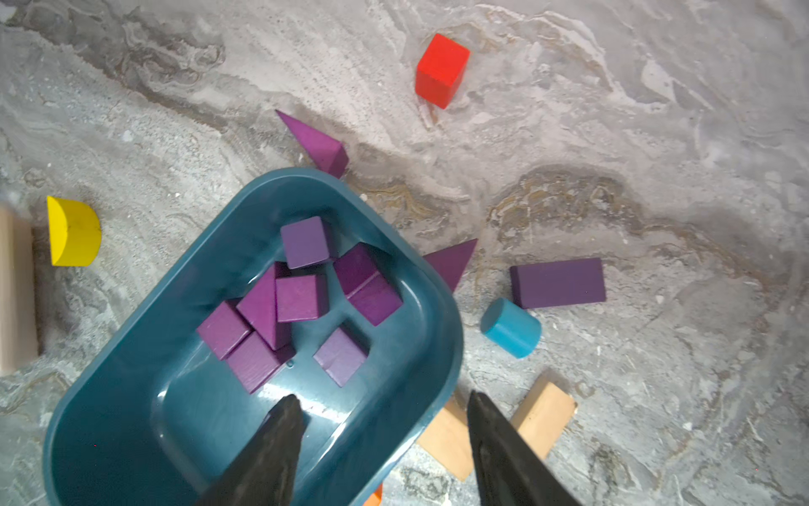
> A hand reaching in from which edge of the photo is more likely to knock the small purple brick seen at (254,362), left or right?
left
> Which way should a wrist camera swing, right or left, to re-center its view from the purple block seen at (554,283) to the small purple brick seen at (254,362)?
left
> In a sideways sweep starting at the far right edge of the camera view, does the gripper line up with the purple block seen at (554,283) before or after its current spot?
before
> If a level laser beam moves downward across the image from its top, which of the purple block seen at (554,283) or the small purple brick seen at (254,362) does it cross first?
the purple block
